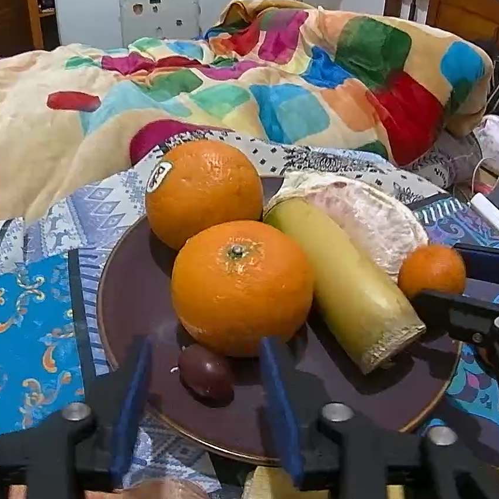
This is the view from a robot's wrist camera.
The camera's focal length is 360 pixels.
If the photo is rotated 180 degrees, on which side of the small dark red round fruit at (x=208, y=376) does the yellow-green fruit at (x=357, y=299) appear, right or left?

left

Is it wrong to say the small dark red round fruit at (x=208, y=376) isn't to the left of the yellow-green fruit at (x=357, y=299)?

yes

